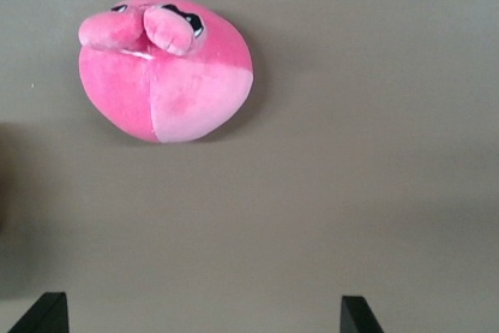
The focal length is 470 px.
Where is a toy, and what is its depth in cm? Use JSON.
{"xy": [167, 70], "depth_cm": 44.3}
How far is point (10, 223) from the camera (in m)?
0.645
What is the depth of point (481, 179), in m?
0.571
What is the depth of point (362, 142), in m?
0.576
